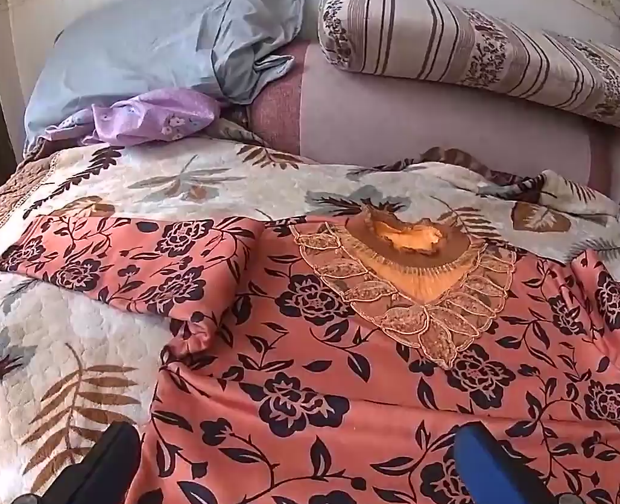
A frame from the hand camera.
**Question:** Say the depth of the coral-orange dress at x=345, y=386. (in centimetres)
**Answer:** Approx. 27.7 centimetres.

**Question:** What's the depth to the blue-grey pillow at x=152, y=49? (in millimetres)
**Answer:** Approx. 618 millimetres.

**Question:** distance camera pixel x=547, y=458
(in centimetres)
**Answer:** Approx. 22.1 centimetres.

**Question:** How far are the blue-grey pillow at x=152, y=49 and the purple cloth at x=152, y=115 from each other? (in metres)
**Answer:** Approx. 0.201 metres.

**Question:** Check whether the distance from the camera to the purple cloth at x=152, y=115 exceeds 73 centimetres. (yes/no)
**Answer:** No.

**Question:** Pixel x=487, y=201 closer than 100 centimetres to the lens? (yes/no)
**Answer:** Yes.

